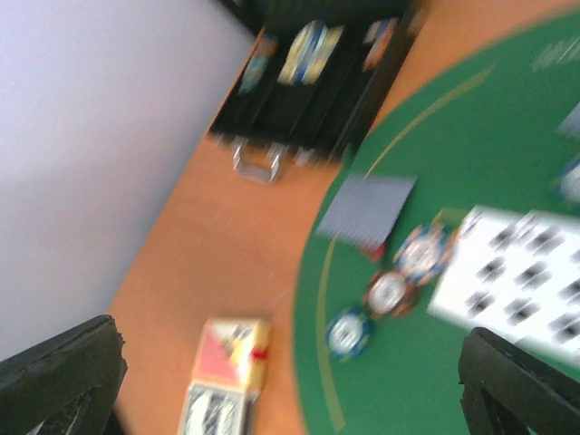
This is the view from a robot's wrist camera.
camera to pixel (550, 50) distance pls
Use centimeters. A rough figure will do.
Approximately 30 cm.
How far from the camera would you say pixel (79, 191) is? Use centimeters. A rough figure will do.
Roughly 61 cm from the viewpoint.
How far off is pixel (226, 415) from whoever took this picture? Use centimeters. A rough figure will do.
I'd say 35 cm.
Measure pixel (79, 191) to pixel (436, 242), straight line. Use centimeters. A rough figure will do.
58 cm
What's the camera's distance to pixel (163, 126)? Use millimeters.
Somewhere near 672 mm.
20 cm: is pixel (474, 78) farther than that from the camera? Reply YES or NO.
YES
